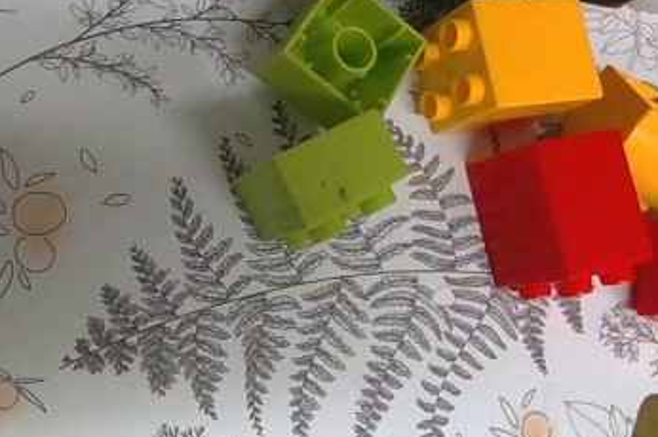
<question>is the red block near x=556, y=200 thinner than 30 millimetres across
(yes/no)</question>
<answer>No.</answer>
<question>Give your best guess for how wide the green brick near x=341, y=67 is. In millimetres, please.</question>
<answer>Roughly 32 millimetres.</answer>
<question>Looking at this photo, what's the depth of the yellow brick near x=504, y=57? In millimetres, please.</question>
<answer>Roughly 202 millimetres.</answer>
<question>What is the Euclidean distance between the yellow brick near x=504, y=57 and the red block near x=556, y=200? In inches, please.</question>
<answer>Roughly 1.6 inches.</answer>
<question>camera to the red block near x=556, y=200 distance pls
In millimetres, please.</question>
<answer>Roughly 198 millimetres.</answer>
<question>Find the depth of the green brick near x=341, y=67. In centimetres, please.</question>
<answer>Roughly 19.6 centimetres.</answer>
